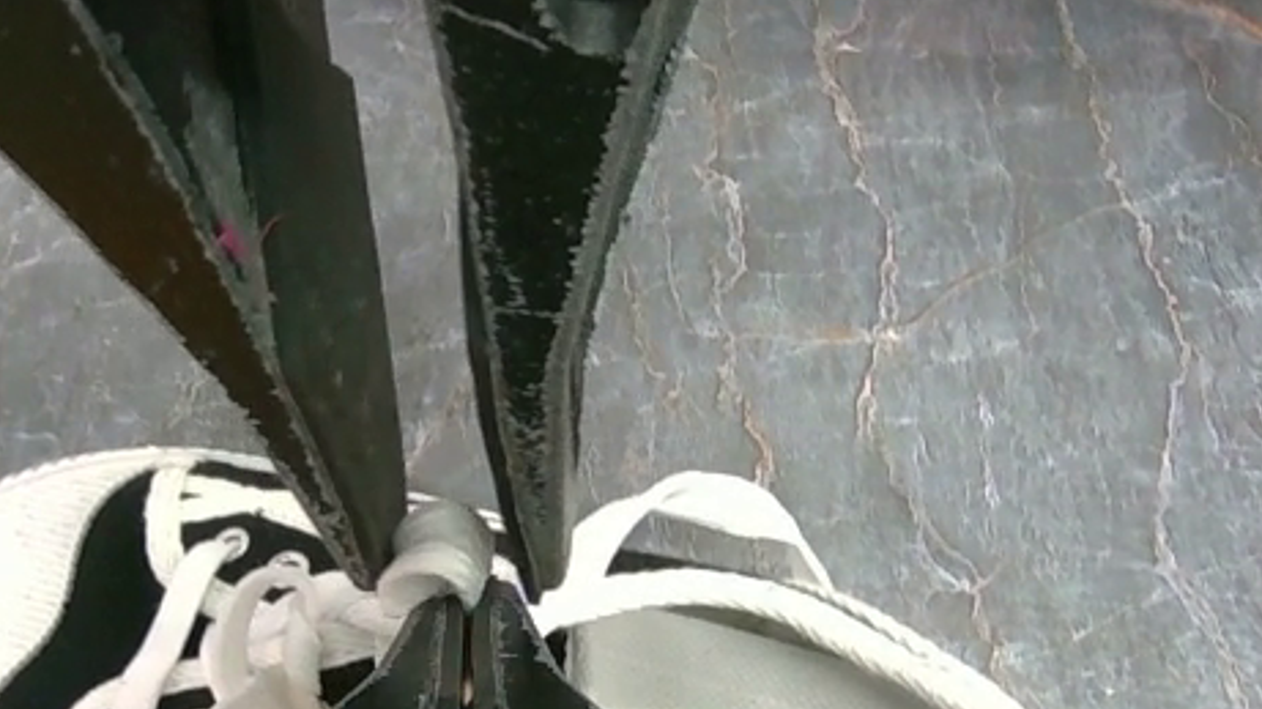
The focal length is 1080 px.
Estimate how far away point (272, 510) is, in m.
0.220
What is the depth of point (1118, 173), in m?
0.293
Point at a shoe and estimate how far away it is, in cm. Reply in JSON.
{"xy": [135, 620], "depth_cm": 21.4}
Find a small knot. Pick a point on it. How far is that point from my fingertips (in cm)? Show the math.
Where the fingertips would meet: at (472, 609), depth ~ 14.9 cm
Small knot: at (442, 540), depth ~ 13.7 cm
Ahead = object depth - fingertip depth = 13.7 - 14.9 = -1.2 cm
Right of the fingertips ~ -0.4 cm
Down from the fingertips ~ -1.0 cm
Distance = sqrt(ahead**2 + right**2 + down**2) = sqrt((-1.2)**2 + (-0.4)**2 + (-1.0)**2) = 1.6 cm
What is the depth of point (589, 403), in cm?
27.6
